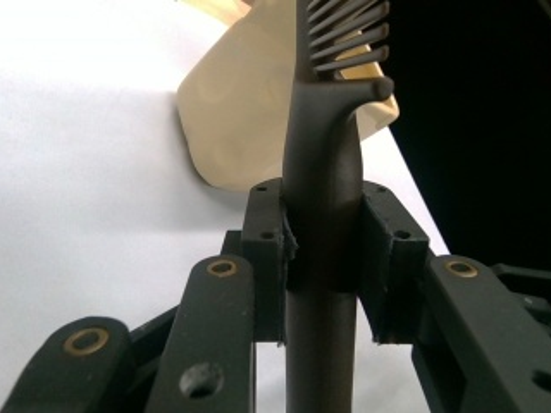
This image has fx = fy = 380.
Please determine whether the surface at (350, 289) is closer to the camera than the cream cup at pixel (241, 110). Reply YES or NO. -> YES
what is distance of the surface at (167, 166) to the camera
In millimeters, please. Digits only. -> 227
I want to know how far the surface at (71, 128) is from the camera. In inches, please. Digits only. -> 7.5
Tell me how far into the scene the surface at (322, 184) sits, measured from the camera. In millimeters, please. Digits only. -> 91
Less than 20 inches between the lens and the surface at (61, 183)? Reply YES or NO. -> YES
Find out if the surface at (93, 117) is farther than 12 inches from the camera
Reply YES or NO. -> NO
